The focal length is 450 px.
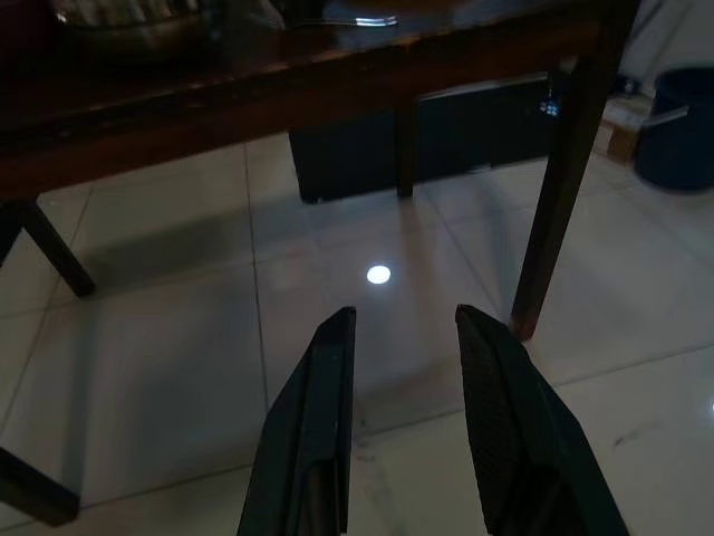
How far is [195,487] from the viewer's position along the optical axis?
2.688 feet

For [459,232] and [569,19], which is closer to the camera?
[569,19]

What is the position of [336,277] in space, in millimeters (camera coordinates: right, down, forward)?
(-60, 38, 1181)

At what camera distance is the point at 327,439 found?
0.07m

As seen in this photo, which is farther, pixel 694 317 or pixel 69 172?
pixel 694 317

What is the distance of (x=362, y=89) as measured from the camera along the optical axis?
17.20 inches

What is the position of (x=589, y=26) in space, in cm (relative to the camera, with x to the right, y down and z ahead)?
(25.6, -26.4, 50.5)

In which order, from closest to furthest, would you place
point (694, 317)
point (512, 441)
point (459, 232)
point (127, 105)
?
point (512, 441) → point (127, 105) → point (694, 317) → point (459, 232)

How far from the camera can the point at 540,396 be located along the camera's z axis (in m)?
0.08

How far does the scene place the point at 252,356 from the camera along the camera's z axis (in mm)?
1006

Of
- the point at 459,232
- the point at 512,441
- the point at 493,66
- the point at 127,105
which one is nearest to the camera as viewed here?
the point at 512,441

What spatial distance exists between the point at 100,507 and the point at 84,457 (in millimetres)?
113

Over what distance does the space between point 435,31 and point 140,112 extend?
281mm

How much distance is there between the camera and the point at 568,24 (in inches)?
19.49

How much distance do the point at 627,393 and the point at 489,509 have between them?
0.96 meters

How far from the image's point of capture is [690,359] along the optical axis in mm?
915

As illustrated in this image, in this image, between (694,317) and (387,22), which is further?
(694,317)

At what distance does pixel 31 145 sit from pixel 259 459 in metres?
0.41

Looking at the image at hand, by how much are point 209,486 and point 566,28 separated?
2.918ft

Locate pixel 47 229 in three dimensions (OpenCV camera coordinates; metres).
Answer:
(-0.735, -0.079, 1.060)

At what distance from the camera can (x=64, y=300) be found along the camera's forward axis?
120.5cm

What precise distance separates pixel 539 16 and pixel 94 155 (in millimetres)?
458

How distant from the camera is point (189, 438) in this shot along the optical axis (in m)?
0.88
